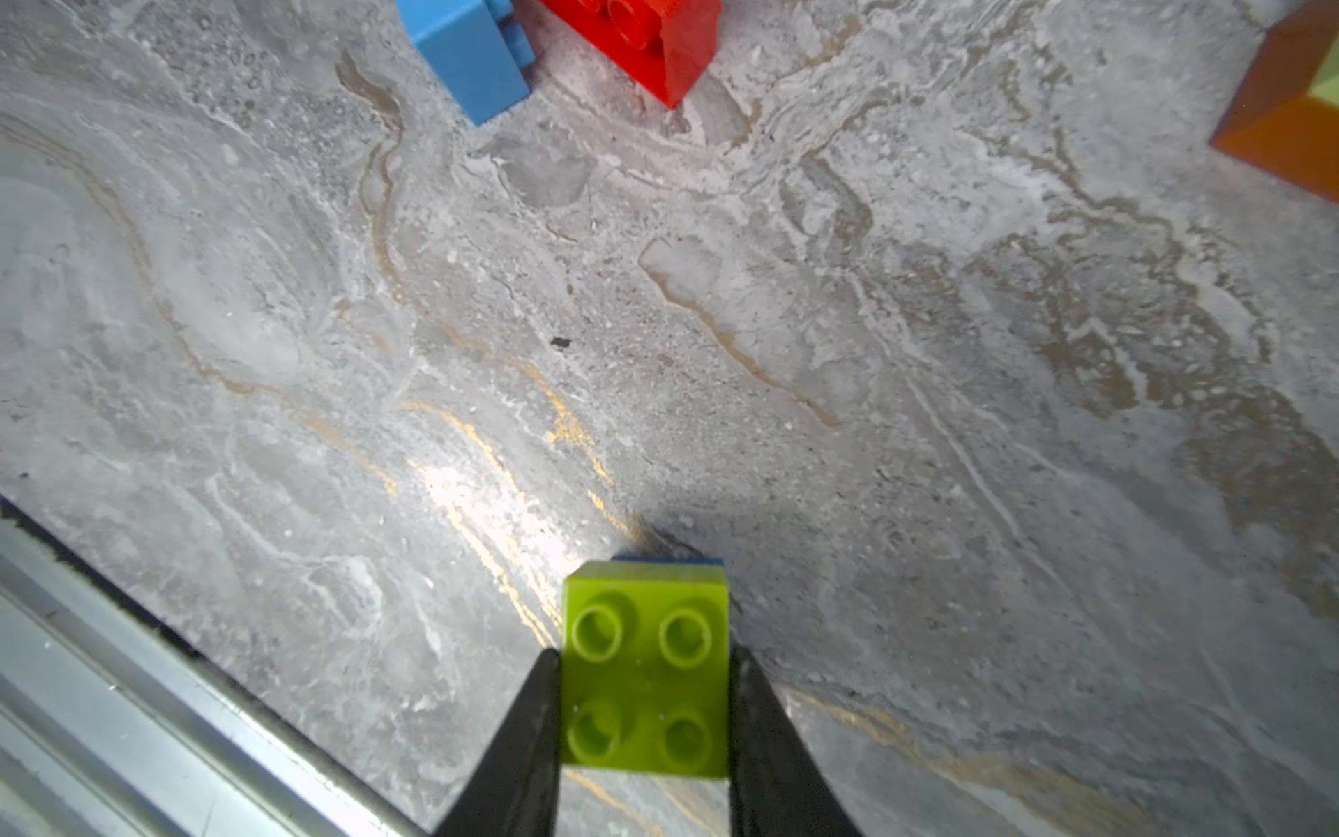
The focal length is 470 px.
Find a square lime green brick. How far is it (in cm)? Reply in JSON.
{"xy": [644, 614], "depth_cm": 8.6}
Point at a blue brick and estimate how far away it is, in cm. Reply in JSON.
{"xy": [467, 36], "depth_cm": 11.0}
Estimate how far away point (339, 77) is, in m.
0.134
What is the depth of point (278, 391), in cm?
13.5
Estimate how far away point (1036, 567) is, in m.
0.113
